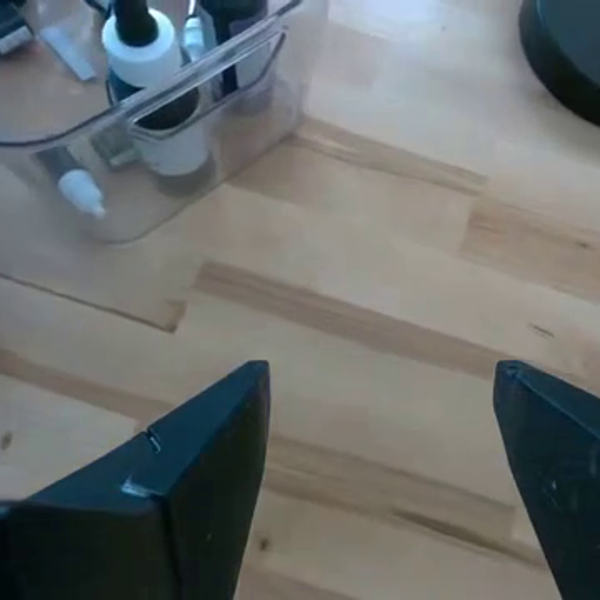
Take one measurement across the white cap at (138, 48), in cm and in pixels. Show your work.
True size ≈ 2.6 cm
Edges: (108, 57), (175, 39)
Apparent size = √((175 − 108)² + (57 − 39)²) = 69 px
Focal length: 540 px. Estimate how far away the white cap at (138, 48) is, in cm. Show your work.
Depth = focal length × true size ÷ apparent size = 540 × 2.6 ÷ 69 = 20.3 cm
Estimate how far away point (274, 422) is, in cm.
26.1
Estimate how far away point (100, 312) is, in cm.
26.9
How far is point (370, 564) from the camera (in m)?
0.246
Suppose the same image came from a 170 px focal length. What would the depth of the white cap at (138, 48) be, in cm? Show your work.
Depth = focal length × true size ÷ apparent size = 170 × 2.6 ÷ 69 = 6.4 cm
